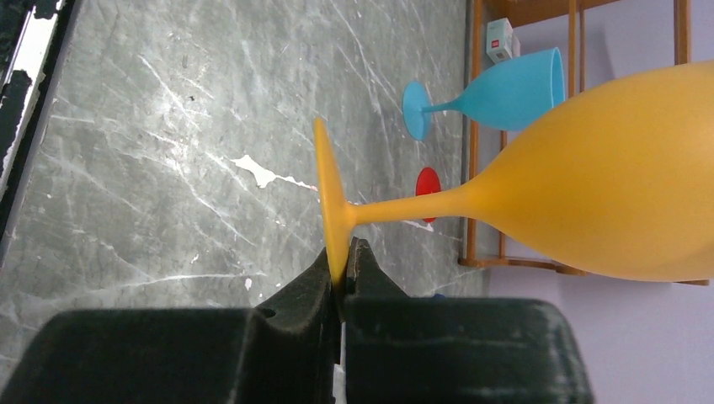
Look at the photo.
### Kindly provide the distance between the surface at x=23, y=156 and the surface at x=100, y=83.
5.1 cm.

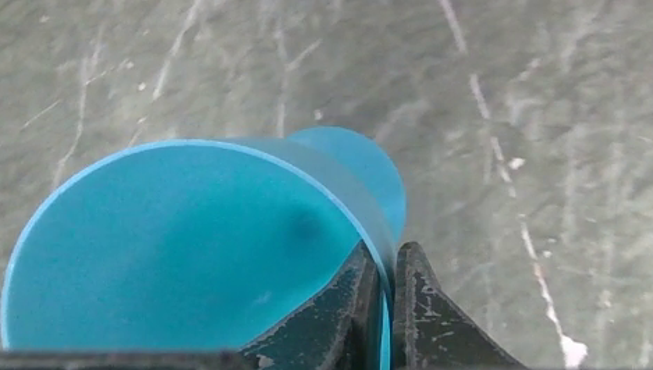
### Kindly provide the distance between the surface at x=632, y=92 and the surface at x=152, y=47.
30.8 cm.

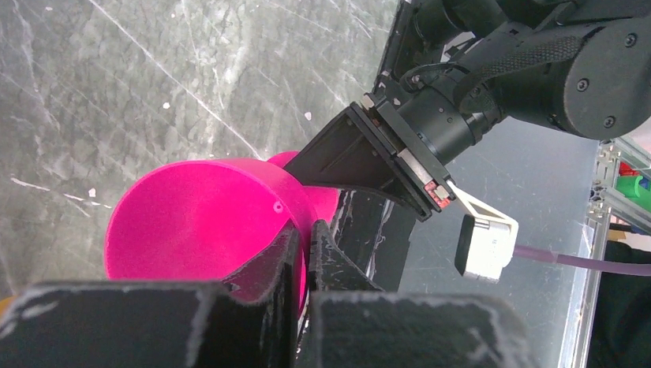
### Kindly provide the distance between the surface at x=506, y=228 and the surface at x=138, y=161.
33.6 cm.

